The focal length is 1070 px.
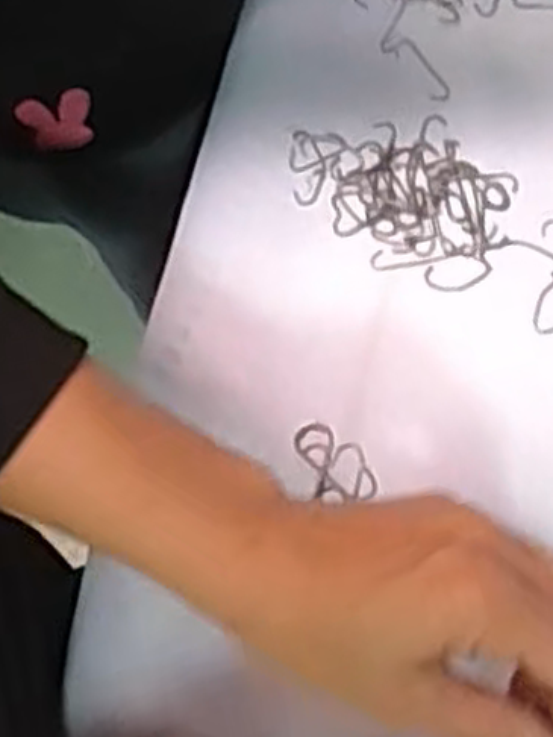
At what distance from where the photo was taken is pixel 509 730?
0.34 m

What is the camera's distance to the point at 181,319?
1.661 ft

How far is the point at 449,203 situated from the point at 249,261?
3.90 inches

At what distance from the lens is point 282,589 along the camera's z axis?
332 mm

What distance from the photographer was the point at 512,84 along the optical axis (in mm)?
519

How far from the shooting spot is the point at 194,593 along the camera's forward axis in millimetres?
337

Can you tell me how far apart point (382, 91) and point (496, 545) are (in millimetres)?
264

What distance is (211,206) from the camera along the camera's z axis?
20.16 inches

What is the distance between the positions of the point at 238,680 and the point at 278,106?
256 millimetres

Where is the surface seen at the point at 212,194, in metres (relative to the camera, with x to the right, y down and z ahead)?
(-0.030, -0.083, 0.512)

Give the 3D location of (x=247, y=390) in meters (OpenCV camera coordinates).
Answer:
(-0.012, 0.009, 0.500)

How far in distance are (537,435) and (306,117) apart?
0.613 ft

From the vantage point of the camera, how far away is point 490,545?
0.34 m

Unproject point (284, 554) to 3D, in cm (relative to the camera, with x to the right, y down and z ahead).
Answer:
(0.3, 5.4, 33.9)

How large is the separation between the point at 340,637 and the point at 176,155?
0.32 metres

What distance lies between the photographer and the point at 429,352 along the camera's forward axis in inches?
19.50

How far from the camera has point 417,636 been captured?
324mm
